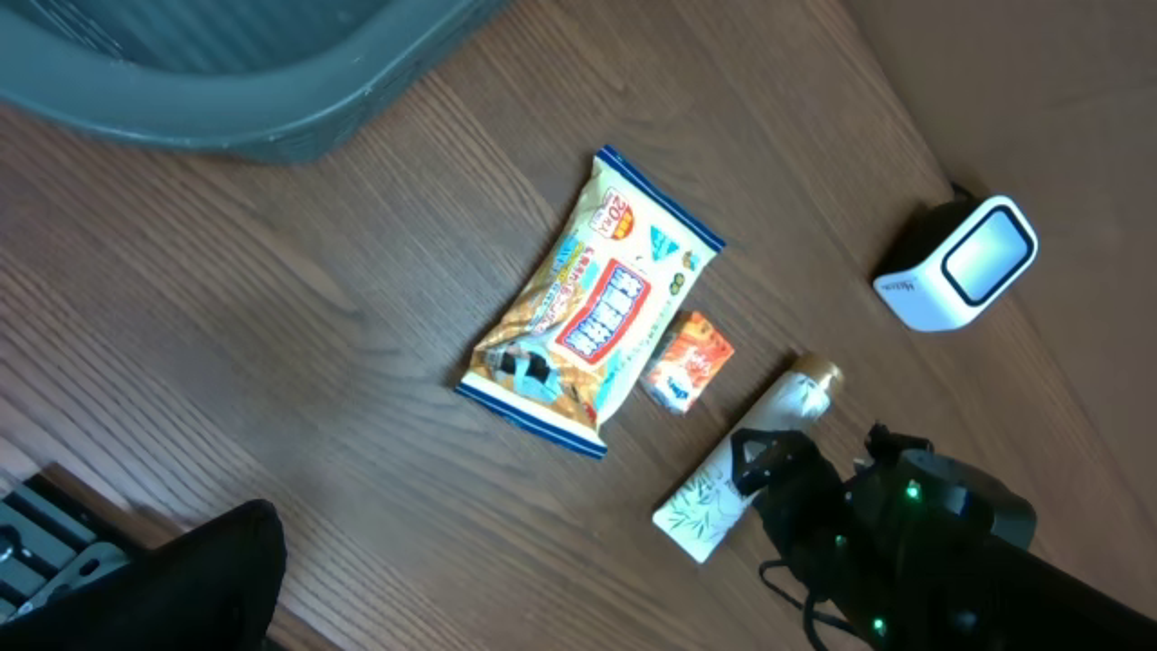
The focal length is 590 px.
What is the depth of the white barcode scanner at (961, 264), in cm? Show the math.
Real size: about 10.5 cm
Edges: (919, 219), (993, 299)
Size in the image = sqrt((993 - 919)^2 + (299 - 219)^2) = 109 px
Depth = focal length * real size / size in the image = 590 * 10.5 / 109 = 56.8 cm
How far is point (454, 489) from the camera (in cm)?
45.2
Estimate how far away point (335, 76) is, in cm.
30.3
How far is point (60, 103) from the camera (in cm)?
25.6
